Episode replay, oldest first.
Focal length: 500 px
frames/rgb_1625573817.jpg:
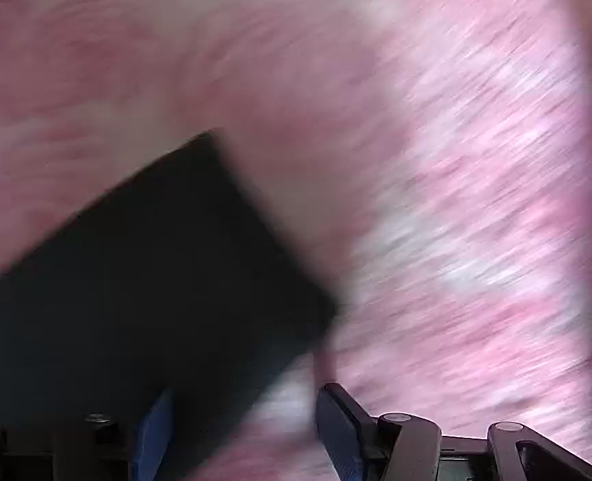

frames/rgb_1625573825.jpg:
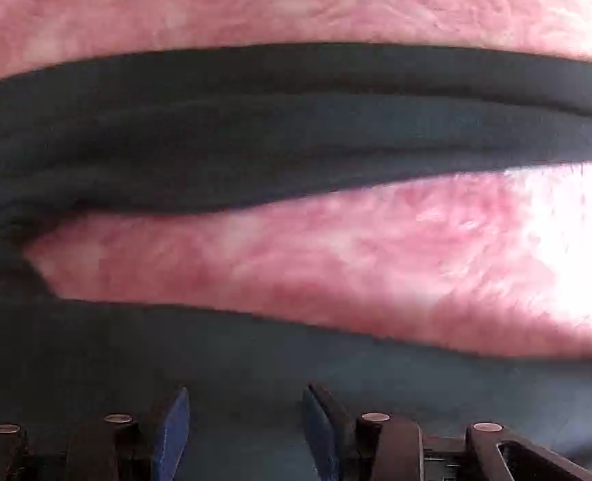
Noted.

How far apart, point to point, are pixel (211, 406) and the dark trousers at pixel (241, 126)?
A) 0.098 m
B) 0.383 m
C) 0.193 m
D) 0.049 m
C
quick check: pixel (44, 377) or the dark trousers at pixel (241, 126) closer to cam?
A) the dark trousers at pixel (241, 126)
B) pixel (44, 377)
B
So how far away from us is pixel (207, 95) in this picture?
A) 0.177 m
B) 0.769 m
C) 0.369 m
C
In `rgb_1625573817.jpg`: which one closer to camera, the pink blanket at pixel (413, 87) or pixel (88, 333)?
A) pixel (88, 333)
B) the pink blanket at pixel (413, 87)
A
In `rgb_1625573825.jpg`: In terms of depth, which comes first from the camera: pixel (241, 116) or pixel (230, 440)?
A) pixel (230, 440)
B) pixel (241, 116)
A
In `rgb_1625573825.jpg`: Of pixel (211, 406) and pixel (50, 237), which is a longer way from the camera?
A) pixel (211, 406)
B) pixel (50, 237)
B
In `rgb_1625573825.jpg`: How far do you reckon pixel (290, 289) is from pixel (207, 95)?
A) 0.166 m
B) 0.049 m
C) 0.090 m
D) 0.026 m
A
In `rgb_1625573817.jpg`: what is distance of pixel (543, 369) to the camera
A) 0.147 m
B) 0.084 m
A
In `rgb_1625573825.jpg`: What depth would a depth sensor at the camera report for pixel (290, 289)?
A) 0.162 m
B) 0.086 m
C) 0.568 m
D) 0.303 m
D
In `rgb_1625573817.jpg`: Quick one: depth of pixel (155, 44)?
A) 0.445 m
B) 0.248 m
B
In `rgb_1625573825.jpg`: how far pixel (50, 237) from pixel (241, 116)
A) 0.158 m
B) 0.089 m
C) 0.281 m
A
